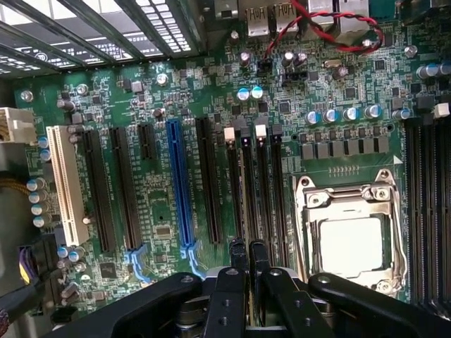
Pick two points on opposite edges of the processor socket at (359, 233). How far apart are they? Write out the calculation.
Physical size ≈ 7.3 cm
Edge pixels: (297, 237), (400, 232)
Size in pixels = √((400 − 297)² + (237 − 232)²) = 103 px
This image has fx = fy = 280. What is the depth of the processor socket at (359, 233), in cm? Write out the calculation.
Distance from the camera = focal length × physical size / size in pixels = 280 × 7.3 / 103 = 19.8 cm
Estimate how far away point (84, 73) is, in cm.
19.5
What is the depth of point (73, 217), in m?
0.193
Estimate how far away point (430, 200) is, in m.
0.193
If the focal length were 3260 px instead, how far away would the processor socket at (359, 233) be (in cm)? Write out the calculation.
Distance from the camera = focal length × physical size / size in pixels = 3260 × 7.3 / 103 = 231.0 cm
